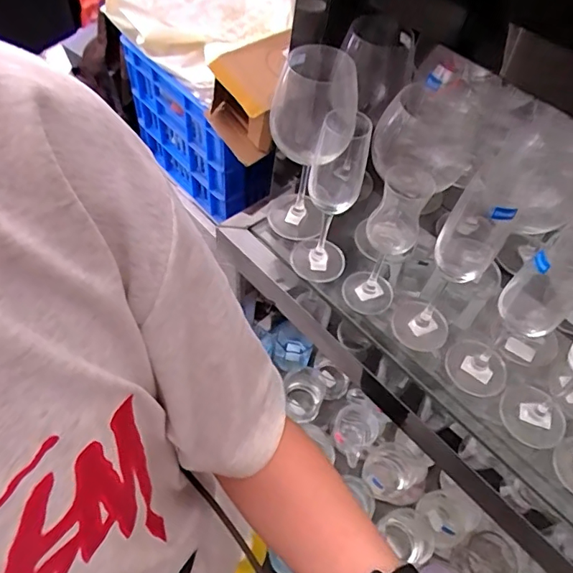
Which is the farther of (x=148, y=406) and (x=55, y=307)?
(x=148, y=406)

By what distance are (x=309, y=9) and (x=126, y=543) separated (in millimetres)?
539

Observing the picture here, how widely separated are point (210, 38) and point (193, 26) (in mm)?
58

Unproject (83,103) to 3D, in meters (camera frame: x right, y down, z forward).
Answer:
(-0.089, -0.080, 0.214)

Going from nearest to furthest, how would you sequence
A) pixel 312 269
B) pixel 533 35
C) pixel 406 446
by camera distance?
pixel 533 35
pixel 312 269
pixel 406 446

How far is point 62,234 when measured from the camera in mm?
207

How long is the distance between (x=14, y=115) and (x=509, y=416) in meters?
0.529

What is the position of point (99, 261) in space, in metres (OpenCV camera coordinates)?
(-0.084, -0.011, 0.219)

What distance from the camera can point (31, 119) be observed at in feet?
0.625

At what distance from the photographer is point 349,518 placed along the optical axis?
334mm

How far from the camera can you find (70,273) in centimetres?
20.9

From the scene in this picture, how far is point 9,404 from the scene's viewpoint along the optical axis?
0.197 m

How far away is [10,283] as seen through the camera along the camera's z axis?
0.198 m

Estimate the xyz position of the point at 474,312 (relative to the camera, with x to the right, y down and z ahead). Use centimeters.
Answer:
(37.1, 5.2, 96.5)

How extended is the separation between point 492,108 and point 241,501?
0.620 metres

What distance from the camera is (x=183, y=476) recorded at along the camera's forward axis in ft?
1.252

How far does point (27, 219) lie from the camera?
0.200 meters

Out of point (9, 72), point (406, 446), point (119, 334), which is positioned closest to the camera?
point (9, 72)

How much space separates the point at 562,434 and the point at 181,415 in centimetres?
41.9

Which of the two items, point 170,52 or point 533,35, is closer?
point 533,35

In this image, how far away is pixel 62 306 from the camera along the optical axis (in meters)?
0.214

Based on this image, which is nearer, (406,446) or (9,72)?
(9,72)

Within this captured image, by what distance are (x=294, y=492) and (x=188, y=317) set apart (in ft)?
0.523
